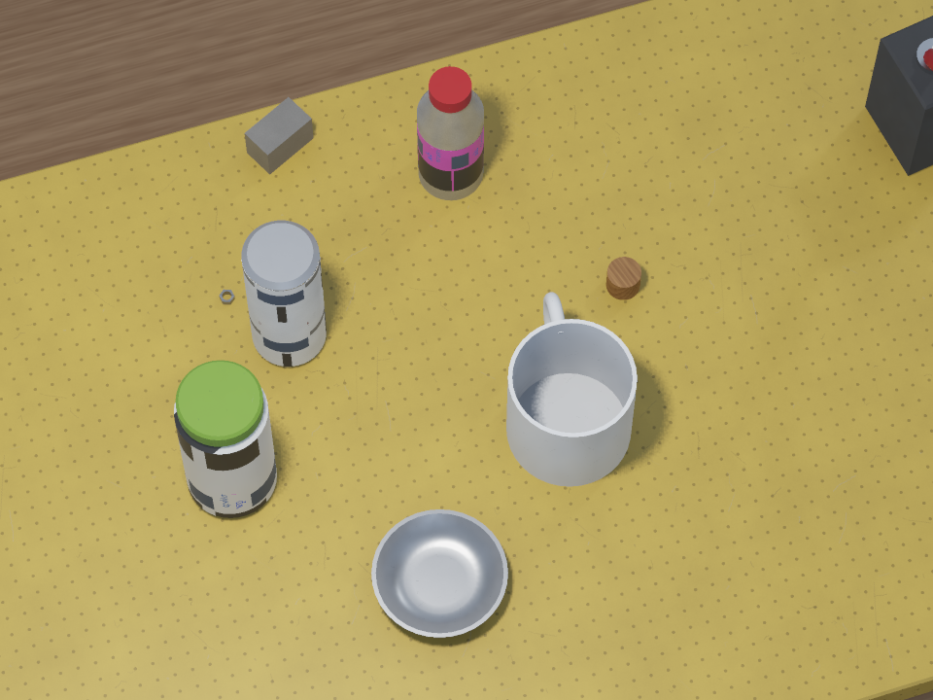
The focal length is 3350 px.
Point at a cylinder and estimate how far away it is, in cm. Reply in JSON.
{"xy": [623, 278], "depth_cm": 238.4}
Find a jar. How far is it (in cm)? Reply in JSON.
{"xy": [225, 438], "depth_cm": 220.4}
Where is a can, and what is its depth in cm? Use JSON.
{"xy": [284, 293], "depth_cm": 226.3}
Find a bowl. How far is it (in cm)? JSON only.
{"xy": [439, 573], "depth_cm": 230.9}
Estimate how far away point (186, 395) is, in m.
2.215
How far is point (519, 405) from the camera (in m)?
2.269
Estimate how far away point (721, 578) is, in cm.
231.2
